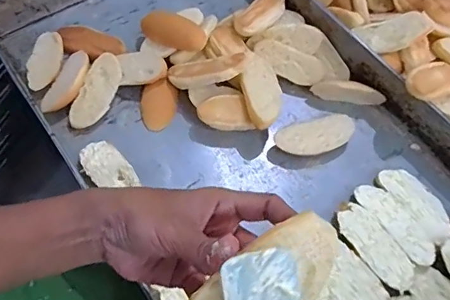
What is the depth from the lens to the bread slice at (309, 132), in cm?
50.2
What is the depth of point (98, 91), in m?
0.52
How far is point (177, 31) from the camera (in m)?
0.54
